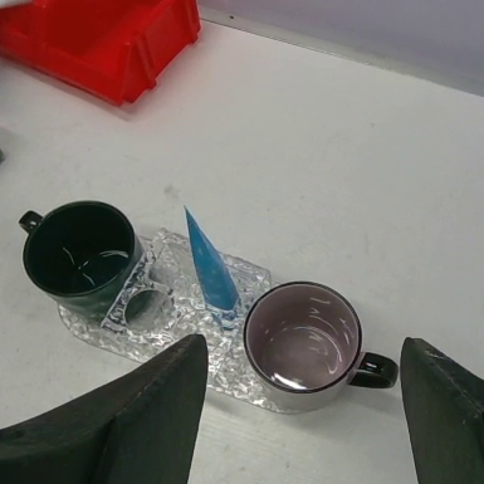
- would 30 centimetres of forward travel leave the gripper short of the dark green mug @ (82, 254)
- nope
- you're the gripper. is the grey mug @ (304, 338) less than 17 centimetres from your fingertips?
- nope
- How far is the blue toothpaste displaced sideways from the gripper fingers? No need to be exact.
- Seen from the wrist camera, the blue toothpaste is offset from the fingertips by 7 centimetres left.
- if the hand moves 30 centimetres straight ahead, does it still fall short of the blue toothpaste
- nope
